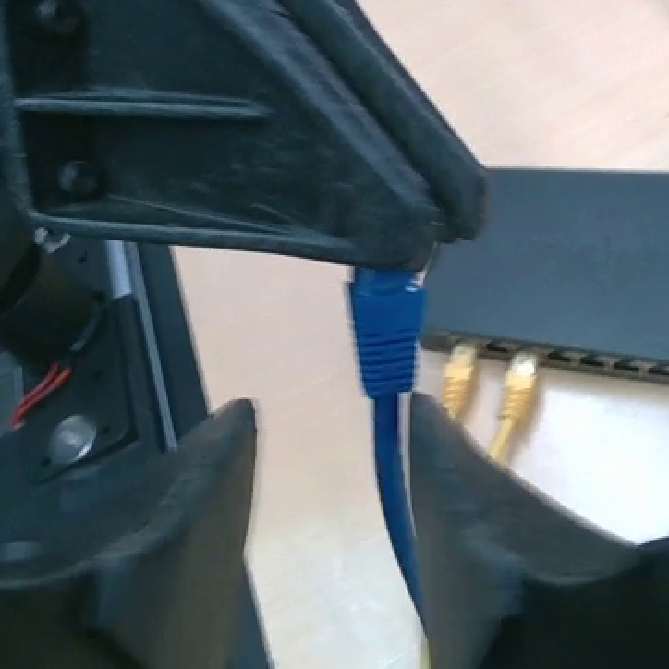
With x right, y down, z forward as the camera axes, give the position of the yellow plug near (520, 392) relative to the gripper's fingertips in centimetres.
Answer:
(7.7, 1.3, 17.2)
